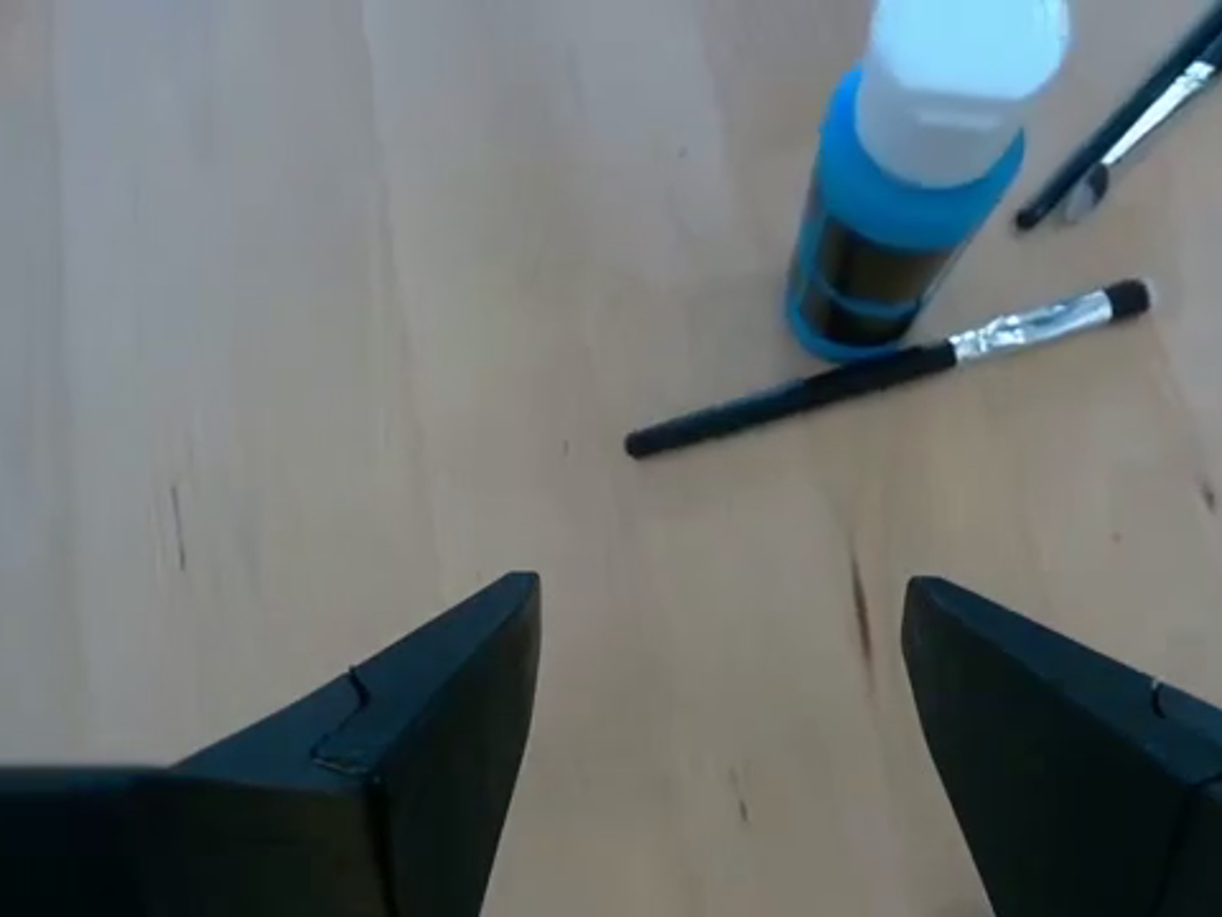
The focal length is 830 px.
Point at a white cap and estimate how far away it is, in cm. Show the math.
Position in the image: (968, 54)
Opposite edges: (859, 92), (1037, 92)
Apparent size = 1037 - 859 = 178 px
Physical size: about 2.5 cm
Distance = focal length * physical size / apparent size = 830 * 2.5 / 178 = 11.7 cm
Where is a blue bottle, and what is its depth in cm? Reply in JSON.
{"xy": [922, 141], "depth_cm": 12.2}
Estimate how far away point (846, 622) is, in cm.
19.5
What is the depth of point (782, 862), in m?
0.18
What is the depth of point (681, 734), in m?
0.19
